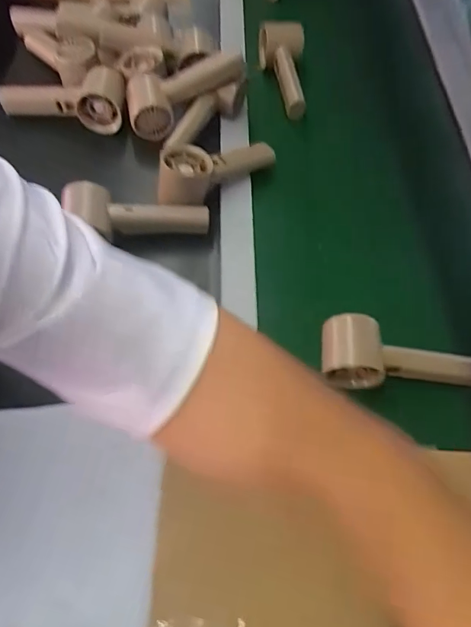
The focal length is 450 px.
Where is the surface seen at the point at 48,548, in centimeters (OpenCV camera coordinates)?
(-15.0, 18.9, 35.6)

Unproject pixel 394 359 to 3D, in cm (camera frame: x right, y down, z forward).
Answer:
(15.2, 4.4, 43.4)

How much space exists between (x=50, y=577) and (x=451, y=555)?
0.299 metres

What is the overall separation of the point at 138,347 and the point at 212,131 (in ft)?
1.702

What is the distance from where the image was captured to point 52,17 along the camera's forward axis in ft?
2.136

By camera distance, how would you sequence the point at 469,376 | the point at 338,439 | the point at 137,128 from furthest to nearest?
the point at 137,128 > the point at 469,376 > the point at 338,439

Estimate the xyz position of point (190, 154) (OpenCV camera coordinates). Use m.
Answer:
(-0.051, -0.180, 0.515)

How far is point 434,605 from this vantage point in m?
0.199

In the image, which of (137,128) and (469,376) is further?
(137,128)

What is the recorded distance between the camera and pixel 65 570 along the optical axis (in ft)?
1.148

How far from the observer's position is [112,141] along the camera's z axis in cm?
61.6

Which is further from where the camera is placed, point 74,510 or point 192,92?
point 192,92

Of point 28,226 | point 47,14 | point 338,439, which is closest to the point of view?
point 28,226

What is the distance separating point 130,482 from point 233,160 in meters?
0.387

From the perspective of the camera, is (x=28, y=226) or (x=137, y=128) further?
(x=137, y=128)

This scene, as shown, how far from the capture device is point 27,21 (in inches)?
26.10

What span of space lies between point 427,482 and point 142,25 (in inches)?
27.42

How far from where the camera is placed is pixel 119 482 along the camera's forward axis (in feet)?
1.238

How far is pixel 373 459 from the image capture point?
212 mm

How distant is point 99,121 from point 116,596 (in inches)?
21.30

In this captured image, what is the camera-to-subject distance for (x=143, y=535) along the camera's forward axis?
363 mm

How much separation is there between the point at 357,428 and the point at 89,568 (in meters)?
0.266

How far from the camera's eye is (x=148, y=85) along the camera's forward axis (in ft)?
1.884
